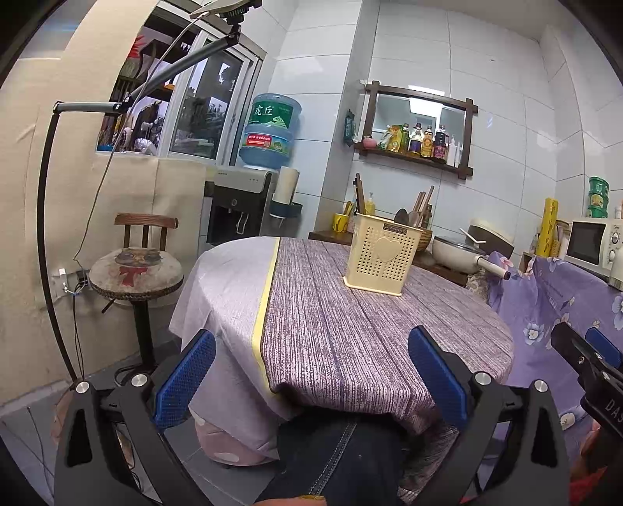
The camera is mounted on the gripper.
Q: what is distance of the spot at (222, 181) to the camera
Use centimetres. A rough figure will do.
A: Maybe 104 centimetres.
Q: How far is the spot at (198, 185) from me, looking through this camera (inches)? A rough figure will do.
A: Roughly 40 inches from the viewpoint.
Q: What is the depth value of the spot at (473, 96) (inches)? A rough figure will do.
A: It's 40 inches away.
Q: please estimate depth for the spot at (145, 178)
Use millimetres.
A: It's about 742 millimetres away.
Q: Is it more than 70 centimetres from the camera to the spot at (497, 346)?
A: no
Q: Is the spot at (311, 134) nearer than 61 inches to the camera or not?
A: yes
